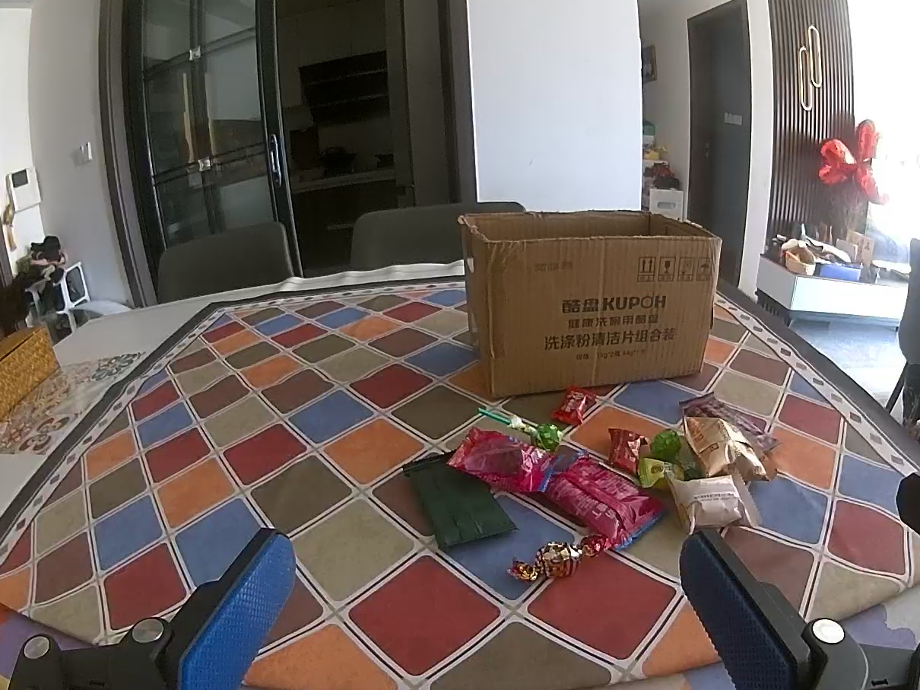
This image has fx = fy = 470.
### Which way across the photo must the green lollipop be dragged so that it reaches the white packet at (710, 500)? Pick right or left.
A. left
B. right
B

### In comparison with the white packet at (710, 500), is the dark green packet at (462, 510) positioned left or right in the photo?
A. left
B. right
A

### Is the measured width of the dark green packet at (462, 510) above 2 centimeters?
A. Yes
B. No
A

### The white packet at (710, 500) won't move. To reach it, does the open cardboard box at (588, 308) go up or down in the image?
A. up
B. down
B

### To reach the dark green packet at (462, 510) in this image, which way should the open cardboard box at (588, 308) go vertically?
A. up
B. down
B

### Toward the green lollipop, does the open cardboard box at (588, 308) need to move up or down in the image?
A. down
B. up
A

